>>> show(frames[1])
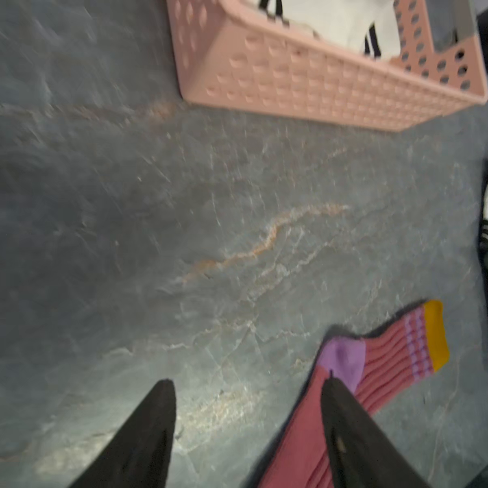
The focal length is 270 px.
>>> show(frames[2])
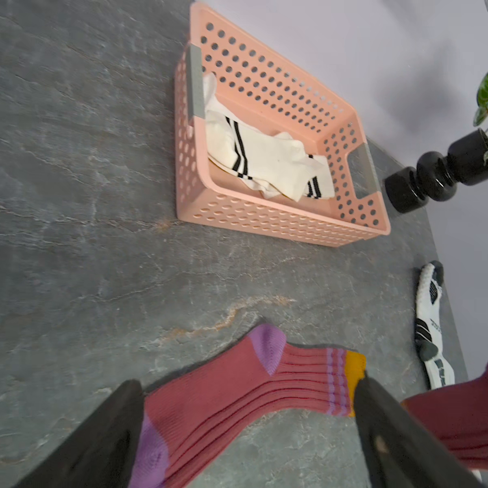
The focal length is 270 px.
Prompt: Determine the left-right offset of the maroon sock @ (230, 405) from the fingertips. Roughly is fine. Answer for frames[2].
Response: 1 cm left, roughly.

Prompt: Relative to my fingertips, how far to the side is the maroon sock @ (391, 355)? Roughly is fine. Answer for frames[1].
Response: Maybe 15 cm right.

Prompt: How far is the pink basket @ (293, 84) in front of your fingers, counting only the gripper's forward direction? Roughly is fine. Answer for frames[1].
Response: 14 cm from the fingertips.

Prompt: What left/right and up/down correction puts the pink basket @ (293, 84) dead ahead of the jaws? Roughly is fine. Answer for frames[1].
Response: Move the gripper 3 cm right and 9 cm up.

